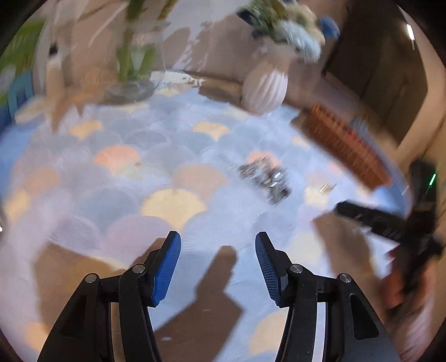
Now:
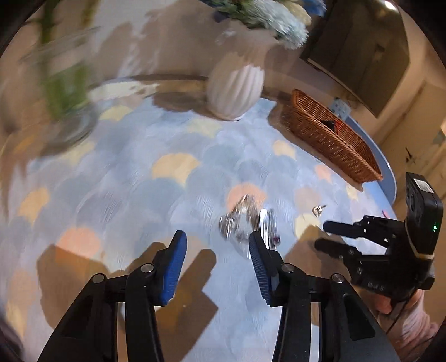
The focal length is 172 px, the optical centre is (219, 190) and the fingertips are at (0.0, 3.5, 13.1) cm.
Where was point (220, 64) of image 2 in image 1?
[254, 70]
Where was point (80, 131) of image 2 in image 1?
[139, 95]
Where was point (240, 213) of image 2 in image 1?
[257, 166]
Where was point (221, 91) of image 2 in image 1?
[253, 90]
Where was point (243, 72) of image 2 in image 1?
[271, 76]
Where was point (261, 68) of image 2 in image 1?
[285, 75]
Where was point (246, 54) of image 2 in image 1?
[274, 63]
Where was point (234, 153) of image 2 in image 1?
[258, 134]
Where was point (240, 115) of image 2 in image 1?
[267, 112]
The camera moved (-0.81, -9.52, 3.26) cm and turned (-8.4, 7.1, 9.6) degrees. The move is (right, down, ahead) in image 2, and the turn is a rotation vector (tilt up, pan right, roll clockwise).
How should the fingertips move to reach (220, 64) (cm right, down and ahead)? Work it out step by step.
Same point in image 1: (254, 70)
Lens distortion: too large to triangulate
Depth by eye ≈ 21.6 cm
Right of the camera ≈ 0.2 cm
Down from the camera ≈ -19.6 cm
Offset = (right, down, depth) - fingertips = (0.2, -19.6, 21.6) - (0.0, 3.5, 13.1) = (0.2, -23.1, 8.5) cm
Between the fingers? no
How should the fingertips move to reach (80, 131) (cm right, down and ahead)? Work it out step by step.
Same point in image 1: (139, 95)
Lens distortion: too large to triangulate
Depth by eye ≈ 17.5 cm
Right of the camera ≈ -19.7 cm
Down from the camera ≈ -8.5 cm
Offset = (right, down, depth) - fingertips = (-19.7, -8.5, 17.5) - (0.0, 3.5, 13.1) = (-19.7, -12.0, 4.4) cm
Between the fingers? no
